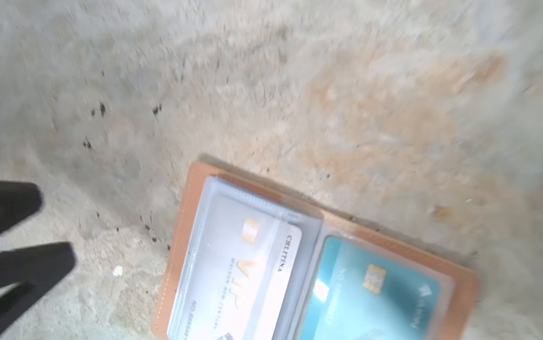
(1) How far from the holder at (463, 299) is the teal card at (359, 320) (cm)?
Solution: 4.8
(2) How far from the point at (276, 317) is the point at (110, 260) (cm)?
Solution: 13.3
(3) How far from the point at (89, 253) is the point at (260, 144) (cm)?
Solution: 15.2
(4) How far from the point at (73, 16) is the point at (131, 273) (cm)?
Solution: 18.5
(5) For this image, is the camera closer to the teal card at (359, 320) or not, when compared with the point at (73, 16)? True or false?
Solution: true
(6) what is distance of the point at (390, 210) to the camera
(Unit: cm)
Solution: 15.6
